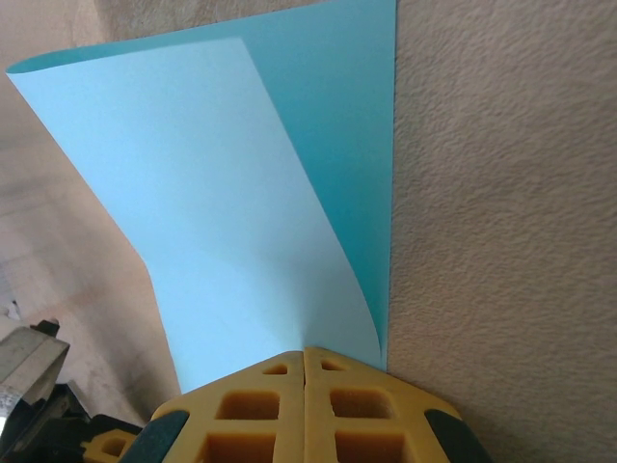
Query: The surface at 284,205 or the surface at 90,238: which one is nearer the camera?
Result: the surface at 284,205
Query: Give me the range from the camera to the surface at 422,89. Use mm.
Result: roughly 52 millimeters
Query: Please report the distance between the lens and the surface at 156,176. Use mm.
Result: roughly 104 millimeters
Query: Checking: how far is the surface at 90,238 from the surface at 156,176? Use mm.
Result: roughly 107 millimeters
